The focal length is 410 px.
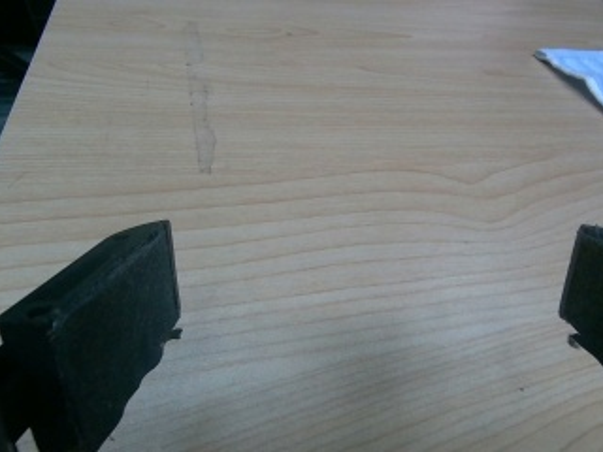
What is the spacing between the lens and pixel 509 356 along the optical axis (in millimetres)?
131

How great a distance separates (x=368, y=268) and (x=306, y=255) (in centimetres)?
2.4

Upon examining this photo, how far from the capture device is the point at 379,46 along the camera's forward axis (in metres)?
0.280

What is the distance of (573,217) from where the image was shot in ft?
0.596

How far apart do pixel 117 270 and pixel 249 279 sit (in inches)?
2.90

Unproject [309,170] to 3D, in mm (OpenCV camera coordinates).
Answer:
(4, -25, 184)

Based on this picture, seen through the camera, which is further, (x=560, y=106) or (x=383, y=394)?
(x=560, y=106)

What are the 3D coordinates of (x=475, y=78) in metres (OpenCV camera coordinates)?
(0.118, -0.100, 0.266)

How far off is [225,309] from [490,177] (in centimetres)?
14.2

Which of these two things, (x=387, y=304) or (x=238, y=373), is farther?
(x=387, y=304)

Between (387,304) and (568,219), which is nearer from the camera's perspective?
(387,304)

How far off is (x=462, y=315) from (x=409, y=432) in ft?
0.152

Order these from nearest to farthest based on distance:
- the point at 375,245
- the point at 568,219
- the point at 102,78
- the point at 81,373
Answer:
the point at 81,373 < the point at 375,245 < the point at 568,219 < the point at 102,78

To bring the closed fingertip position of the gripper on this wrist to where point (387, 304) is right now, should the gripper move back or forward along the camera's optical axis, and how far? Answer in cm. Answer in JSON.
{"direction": "forward", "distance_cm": 2.9}

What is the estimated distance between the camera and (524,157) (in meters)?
0.210

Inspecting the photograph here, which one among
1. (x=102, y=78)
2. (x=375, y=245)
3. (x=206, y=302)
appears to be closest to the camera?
(x=206, y=302)

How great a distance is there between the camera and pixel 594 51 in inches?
12.62

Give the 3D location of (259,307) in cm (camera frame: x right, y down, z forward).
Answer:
(-1.4, 2.7, 13.5)

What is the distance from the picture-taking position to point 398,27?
310mm

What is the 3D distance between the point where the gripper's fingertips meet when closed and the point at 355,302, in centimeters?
3.5

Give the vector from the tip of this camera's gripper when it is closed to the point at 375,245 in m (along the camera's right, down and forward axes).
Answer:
(0.011, 0.001, 0.046)

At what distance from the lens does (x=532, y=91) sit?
26.3 centimetres

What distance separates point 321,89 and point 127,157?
11.3 cm

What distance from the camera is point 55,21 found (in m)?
0.244

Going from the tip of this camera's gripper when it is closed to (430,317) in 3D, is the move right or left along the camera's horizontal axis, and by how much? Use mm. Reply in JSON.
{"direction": "right", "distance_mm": 26}

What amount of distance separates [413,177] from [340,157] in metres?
0.036

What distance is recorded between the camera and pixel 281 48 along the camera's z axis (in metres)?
0.260
